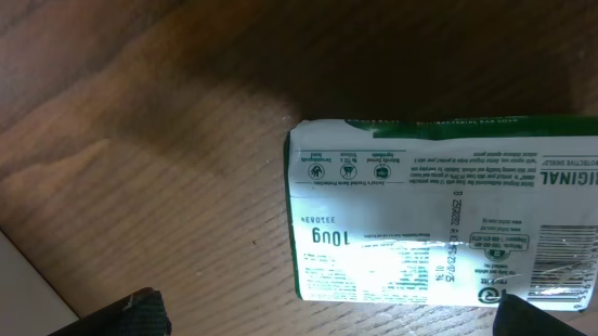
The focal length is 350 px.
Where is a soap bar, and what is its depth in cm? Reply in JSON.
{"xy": [452, 211], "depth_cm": 9.4}
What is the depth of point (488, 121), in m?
0.093
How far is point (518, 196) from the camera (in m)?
0.090
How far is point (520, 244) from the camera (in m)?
0.094
